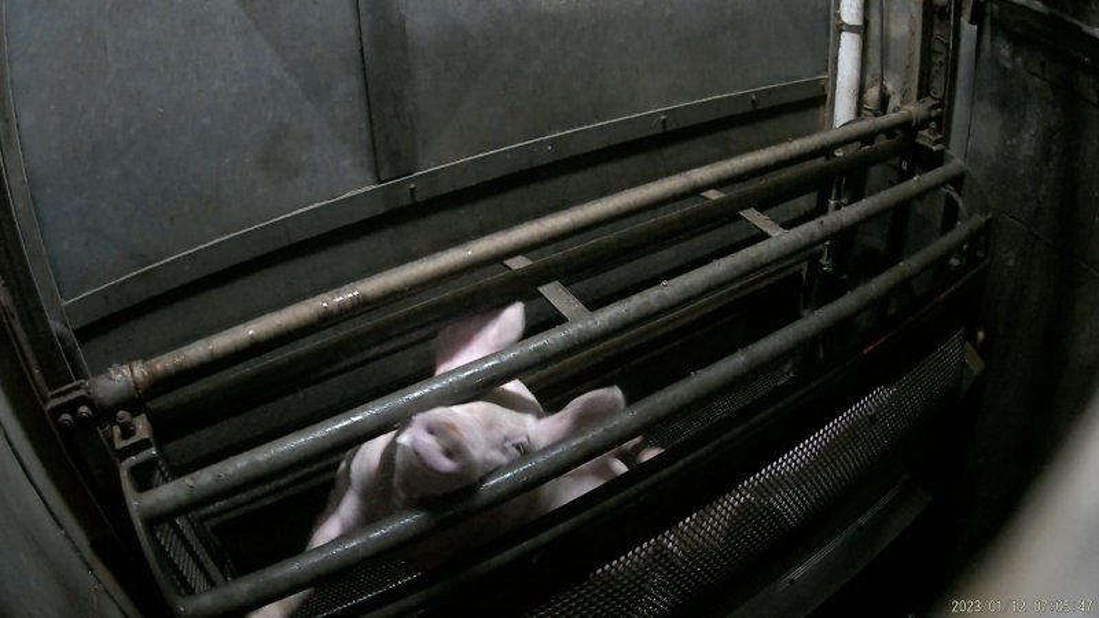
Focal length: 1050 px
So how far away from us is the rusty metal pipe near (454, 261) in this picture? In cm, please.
Somewhere near 257.5 cm.
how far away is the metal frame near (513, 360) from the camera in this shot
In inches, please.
It's 94.0 in away.
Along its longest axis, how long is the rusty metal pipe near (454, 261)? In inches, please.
Looks like 82.6 in.
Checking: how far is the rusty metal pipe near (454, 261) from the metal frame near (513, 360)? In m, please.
Around 0.336 m.
